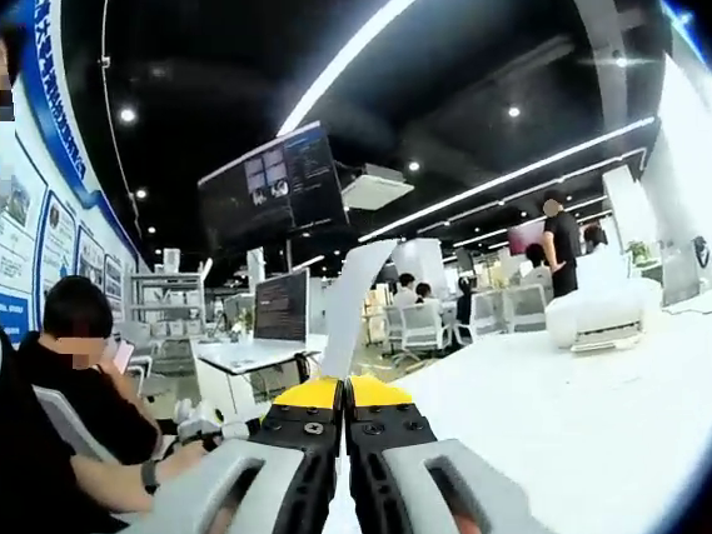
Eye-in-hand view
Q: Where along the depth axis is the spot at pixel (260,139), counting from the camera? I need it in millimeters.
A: ~2549 mm
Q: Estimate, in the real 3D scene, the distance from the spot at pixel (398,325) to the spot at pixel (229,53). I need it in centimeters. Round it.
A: ~355 cm
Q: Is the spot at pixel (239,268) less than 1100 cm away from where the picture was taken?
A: yes
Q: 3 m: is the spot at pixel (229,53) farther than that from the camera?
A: no
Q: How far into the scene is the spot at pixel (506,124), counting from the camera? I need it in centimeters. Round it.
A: ~259 cm
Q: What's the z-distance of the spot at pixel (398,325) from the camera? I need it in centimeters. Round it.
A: ~339 cm
